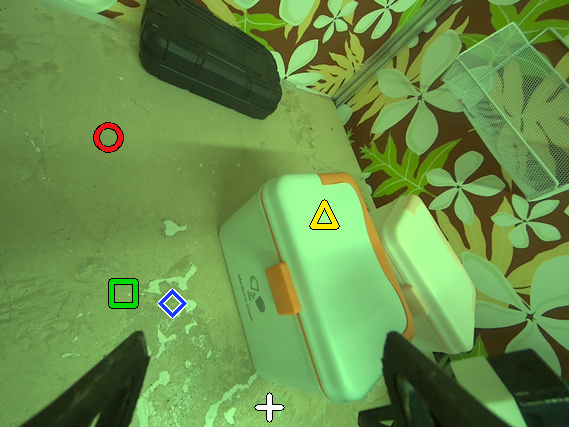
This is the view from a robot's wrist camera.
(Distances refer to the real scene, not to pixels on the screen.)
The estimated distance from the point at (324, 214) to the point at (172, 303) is 20.7 centimetres.
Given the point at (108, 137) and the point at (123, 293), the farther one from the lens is the point at (108, 137).
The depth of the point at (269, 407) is 31.3 centimetres.
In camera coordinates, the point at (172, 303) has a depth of 28.2 centimetres.
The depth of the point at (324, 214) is 27.3 centimetres.
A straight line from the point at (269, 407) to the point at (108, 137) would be 39.4 centimetres long.
